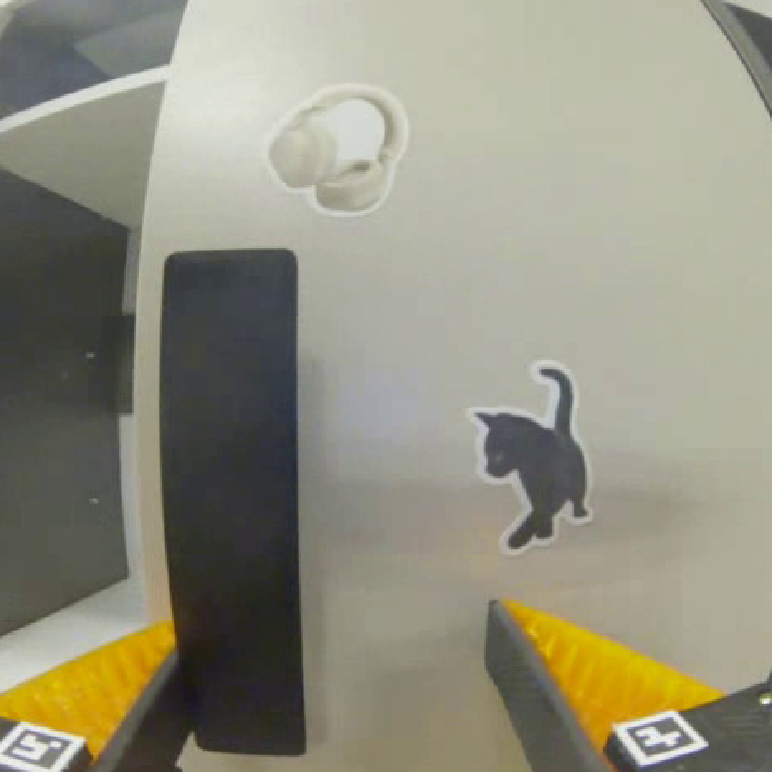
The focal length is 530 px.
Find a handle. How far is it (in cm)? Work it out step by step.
Pixel: (232, 498)
Edges: (165, 504), (298, 502)
Size in the image = √((298 - 165)² + (504 - 502)²) = 133 px
True size ≈ 3.2 cm
Distance from the camera = focal length · true size / size in the image = 530 · 3.2 / 133 = 12.8 cm
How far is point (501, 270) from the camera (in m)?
0.158
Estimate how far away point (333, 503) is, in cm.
15.7
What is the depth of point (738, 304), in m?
0.149
